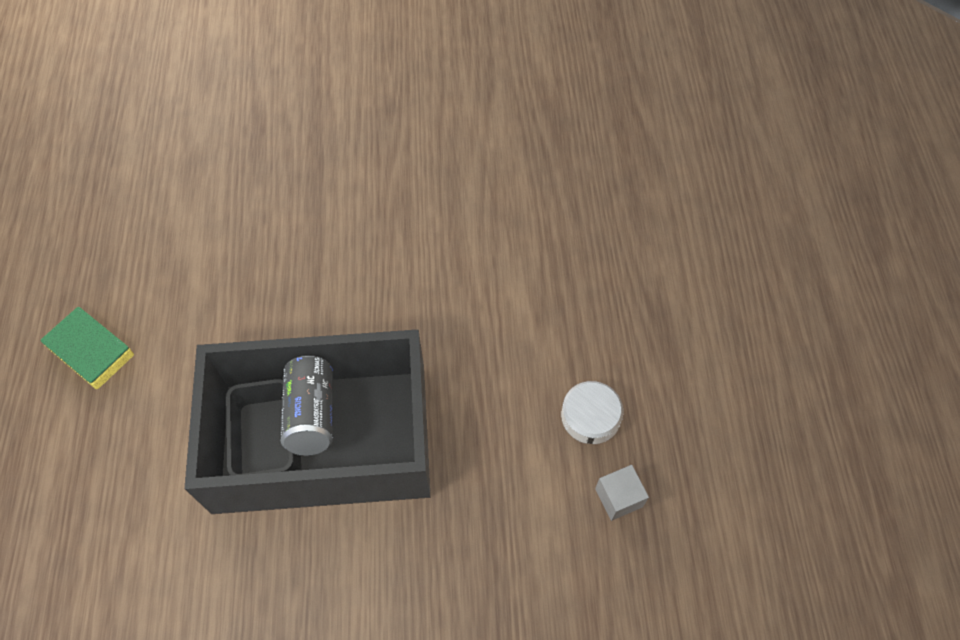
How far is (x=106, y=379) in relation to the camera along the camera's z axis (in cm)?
125.9

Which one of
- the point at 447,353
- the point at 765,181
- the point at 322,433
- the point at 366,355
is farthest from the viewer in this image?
the point at 765,181

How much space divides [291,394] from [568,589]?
444mm

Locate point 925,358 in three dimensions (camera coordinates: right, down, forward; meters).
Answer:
(0.663, 0.057, 1.275)

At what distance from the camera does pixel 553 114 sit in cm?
149.6

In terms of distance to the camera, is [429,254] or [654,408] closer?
[654,408]

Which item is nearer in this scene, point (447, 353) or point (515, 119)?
point (447, 353)

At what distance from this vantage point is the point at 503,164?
56.91 inches

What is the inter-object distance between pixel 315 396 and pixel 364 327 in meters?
0.21

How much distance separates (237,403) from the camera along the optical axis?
1214 mm

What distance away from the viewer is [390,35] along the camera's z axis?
5.200 ft

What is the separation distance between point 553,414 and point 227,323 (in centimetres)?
51.3

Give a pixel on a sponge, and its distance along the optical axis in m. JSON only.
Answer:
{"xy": [87, 347], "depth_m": 1.258}

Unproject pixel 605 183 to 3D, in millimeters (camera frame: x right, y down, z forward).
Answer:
(209, -227, 1426)

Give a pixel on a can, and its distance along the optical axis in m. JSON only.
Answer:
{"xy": [307, 406], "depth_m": 1.105}

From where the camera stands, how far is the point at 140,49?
5.154 feet

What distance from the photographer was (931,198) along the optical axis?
1410 millimetres

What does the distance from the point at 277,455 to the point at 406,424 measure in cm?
18.5

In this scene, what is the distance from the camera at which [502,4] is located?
5.319 ft
